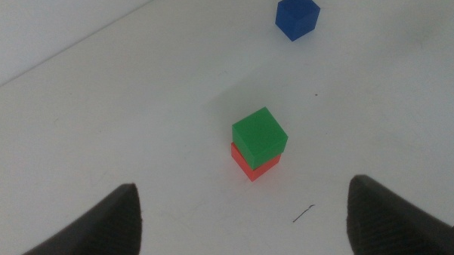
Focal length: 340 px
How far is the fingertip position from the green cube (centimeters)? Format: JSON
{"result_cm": 28.2}
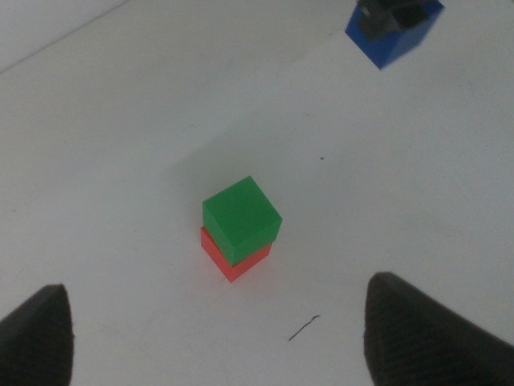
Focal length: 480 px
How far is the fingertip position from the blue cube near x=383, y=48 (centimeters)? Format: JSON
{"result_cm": 31.4}
